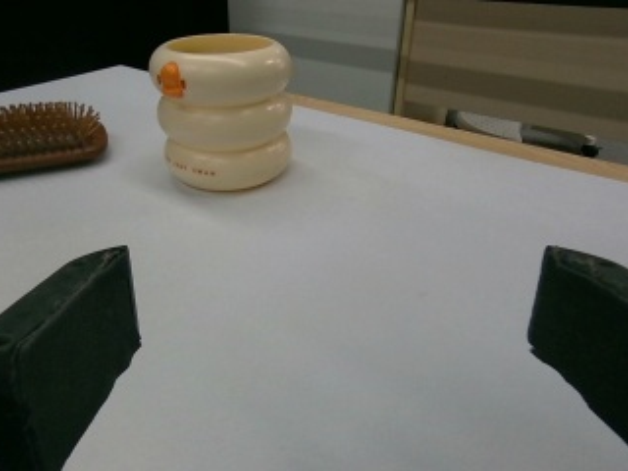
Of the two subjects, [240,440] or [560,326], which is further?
[240,440]

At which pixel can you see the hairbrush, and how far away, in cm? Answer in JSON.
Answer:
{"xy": [16, 138], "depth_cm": 34.3}

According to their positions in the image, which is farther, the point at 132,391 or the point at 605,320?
the point at 132,391

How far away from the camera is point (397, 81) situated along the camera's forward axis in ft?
4.814

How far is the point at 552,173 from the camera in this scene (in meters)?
0.366

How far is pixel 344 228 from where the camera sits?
0.946 ft

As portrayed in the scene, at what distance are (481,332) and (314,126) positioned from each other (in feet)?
0.977

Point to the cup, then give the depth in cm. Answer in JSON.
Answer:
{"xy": [222, 108], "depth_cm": 28.9}

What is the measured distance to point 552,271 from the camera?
0.089 metres

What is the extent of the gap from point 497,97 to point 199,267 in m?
1.354

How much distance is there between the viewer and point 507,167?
37.4 cm

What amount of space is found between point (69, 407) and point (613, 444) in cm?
19.2

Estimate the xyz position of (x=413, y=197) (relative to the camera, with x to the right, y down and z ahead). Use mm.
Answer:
(75, -29, 327)

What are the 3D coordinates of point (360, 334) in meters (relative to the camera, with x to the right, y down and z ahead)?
(0.022, 0.048, 0.210)

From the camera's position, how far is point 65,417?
62 mm

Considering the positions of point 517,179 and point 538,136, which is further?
point 538,136

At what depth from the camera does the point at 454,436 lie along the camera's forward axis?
0.549ft

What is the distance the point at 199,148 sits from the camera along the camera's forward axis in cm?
30.1

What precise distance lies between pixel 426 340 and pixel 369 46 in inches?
56.17
